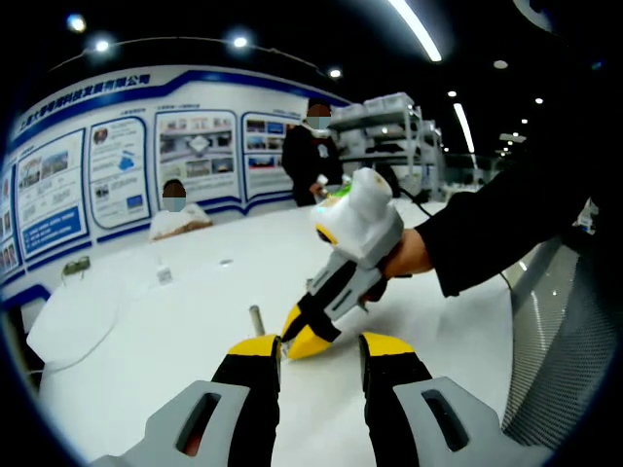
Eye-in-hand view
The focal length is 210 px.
### How far does the camera sit from the point at 307,100?
2.61 metres

### If I'm looking through this camera, how far away is the point at 221,286?
0.37 metres

### I want to know how far the point at 221,286 is from the point at 229,337.
0.16 metres

### State how much farther from the camera the point at 490,288 is than the point at 229,337.
0.04 metres

